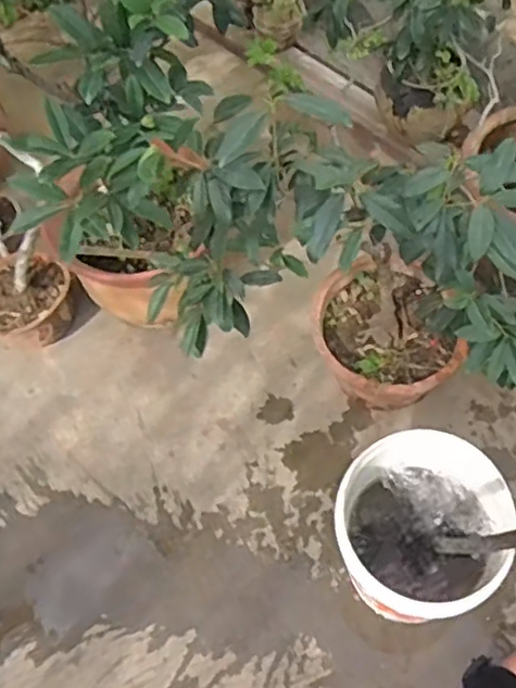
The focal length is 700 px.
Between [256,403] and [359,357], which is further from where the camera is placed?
[256,403]

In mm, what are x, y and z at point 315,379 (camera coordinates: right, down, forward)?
(138, 83, 1676)

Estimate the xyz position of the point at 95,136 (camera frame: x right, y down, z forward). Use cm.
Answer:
(-22.7, -29.1, 98.3)

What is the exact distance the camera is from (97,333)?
180.9 centimetres

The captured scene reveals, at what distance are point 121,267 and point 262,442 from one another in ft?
1.674

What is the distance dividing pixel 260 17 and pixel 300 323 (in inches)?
32.73

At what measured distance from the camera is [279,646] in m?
1.420

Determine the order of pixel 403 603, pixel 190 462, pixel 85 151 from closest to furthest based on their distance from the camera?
pixel 85 151, pixel 403 603, pixel 190 462

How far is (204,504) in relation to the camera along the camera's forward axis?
1.576 metres

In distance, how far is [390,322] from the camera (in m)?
1.511

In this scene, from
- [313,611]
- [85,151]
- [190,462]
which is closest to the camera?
[85,151]

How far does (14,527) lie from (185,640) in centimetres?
45.0

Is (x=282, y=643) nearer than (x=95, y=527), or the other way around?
(x=282, y=643)

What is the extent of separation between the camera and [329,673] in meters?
1.389

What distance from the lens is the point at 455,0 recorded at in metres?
1.219

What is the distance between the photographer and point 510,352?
101.8cm

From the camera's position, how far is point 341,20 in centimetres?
124.6

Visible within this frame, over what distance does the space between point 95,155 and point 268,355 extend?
81.2cm

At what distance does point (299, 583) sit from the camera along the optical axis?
58.20 inches

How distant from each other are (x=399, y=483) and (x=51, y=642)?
0.759 m

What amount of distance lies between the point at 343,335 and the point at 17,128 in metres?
1.127

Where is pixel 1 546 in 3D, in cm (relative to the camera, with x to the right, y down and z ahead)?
(-54.2, 42.5, 158.9)

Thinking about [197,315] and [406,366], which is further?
[406,366]
